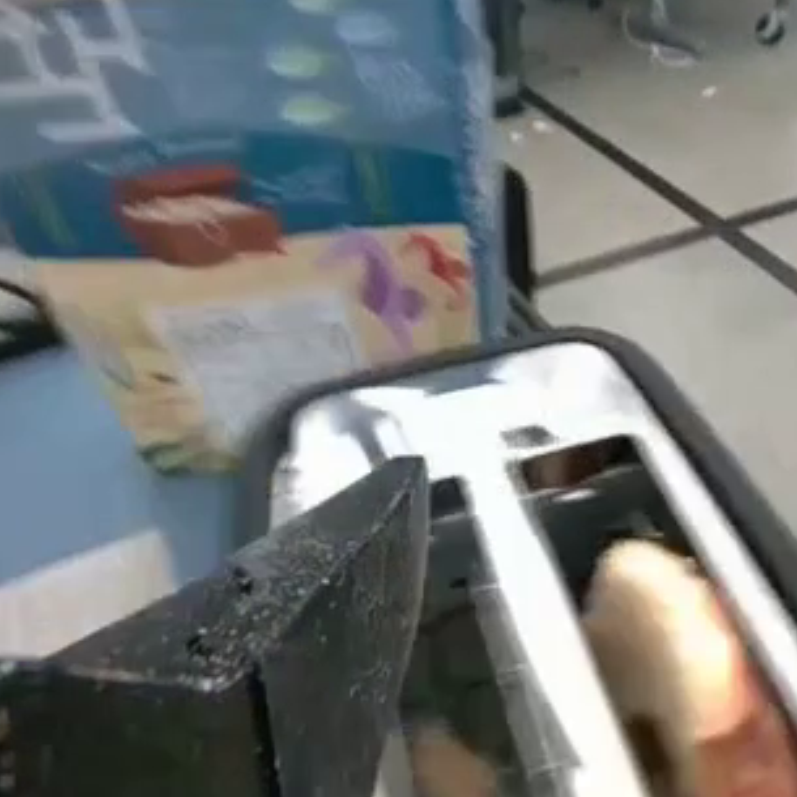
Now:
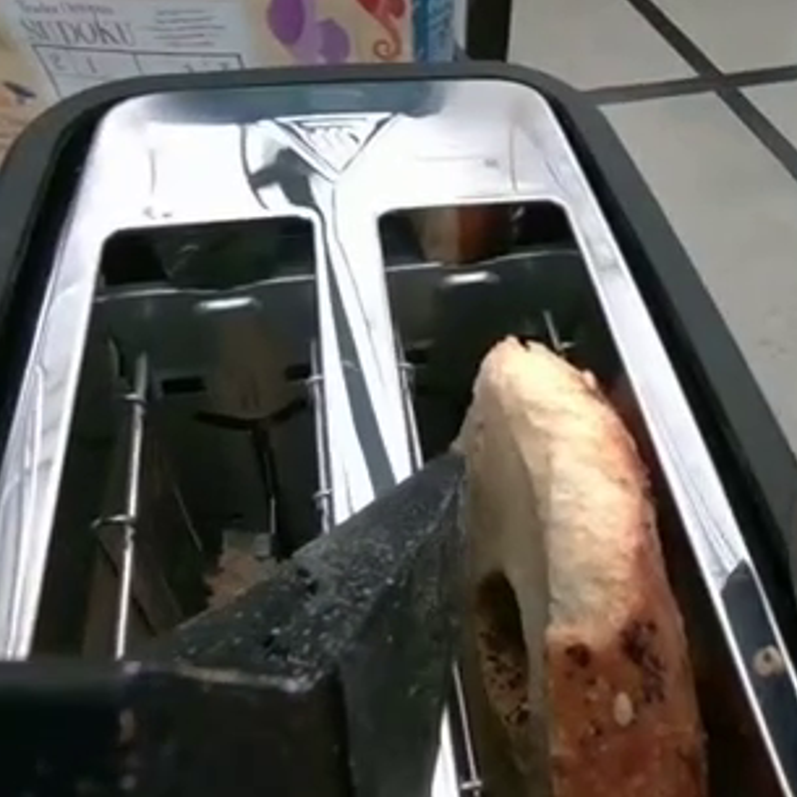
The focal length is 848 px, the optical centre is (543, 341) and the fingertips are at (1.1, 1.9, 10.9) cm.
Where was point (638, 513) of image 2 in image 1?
[738, 648]
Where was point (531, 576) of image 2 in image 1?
[667, 710]
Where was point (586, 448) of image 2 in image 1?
[691, 611]
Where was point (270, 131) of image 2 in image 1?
[411, 411]
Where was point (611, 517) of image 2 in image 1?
[719, 653]
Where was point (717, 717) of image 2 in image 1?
out of view
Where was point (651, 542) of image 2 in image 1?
[750, 666]
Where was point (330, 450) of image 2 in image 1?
[498, 643]
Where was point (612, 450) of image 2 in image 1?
[710, 609]
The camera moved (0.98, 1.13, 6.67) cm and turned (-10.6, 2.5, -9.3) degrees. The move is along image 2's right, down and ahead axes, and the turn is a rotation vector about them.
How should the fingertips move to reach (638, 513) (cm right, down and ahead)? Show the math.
In image 1: (738, 648)
Lens distortion: small, but the shift is too small to rely on once the turn is undone
Depth by eye ≈ 10.1 cm
Right of the camera = (x − centre x) × depth / focal length = (638 − 543) × 10.1 / 848 = 1.1 cm
Down from the camera = (y − centre y) × depth / focal length = (513 − 341) × 10.1 / 848 = 2.0 cm
From the fingertips = (right, down, depth) − fingertips = (1.1, 2.0, 10.1) − (1.1, 1.9, 10.9) = (0.0, 0.1, -0.8) cm
Between the fingers? yes
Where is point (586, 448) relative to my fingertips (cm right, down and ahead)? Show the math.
In image 1: (691, 611)
Lens distortion: small
With the camera's turn undone = (691, 611) rotated by (10.6, -2.5, 9.3) degrees = (617, 462)
Parallax in x = 617 − 586 = 31 px
Pixels from centre = 617 − 543 = 74 px
Depth = (focal length × move right − pixels from centre × move ahead) / parallax = (848 × 0.98 − 74 × 6.67) / 31 = (831.04 − 493.58) / 31 = 337.46 / 31 = 10.9 cm
Right of the camera = (x − centre x) × depth / focal length = (586 − 543) × 10.9 / 848 = 0.6 cm
Down from the camera = (y − centre y) × depth / focal length = (448 − 341) × 10.9 / 848 = 1.4 cm
From the fingertips = (right, down, depth) − fingertips = (0.6, 1.4, 10.9) − (1.1, 1.9, 10.9) = (-0.5, -0.5, 0.0) cm
Between the fingers? yes
